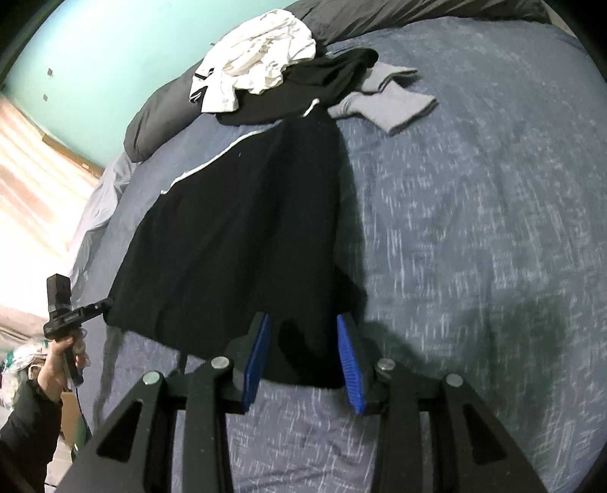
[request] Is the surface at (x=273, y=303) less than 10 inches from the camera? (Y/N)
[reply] Y.
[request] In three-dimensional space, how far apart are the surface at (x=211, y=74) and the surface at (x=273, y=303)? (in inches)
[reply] 27.4 inches.
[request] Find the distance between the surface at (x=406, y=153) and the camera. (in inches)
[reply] 7.0 inches.
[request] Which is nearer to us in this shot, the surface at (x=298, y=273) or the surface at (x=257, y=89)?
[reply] The surface at (x=298, y=273).
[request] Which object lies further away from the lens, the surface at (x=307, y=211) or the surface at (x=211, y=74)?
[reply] The surface at (x=211, y=74).
